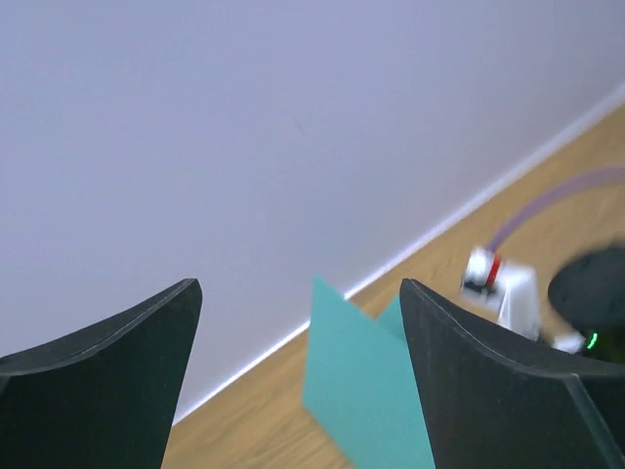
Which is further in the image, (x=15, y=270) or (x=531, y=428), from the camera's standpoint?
(x=15, y=270)

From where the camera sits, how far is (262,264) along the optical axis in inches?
23.36

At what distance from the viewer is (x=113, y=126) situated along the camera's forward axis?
15.78 inches

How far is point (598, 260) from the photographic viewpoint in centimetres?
21.2

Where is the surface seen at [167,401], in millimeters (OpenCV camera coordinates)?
(-46, 50, 117)

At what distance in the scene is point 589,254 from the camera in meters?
0.217

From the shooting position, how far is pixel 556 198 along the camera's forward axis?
0.605 metres

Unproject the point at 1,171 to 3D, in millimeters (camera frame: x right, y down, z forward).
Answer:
(-321, -69, 387)

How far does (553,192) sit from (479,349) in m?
0.647

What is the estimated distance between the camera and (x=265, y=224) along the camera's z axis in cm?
54.8

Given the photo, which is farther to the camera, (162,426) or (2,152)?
(2,152)

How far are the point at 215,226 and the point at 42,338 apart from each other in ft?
0.939

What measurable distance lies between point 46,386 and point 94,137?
40.5 centimetres

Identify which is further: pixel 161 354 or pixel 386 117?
pixel 386 117

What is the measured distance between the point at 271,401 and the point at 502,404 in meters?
0.639

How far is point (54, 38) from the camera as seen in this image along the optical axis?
341mm

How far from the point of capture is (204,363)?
0.686 meters
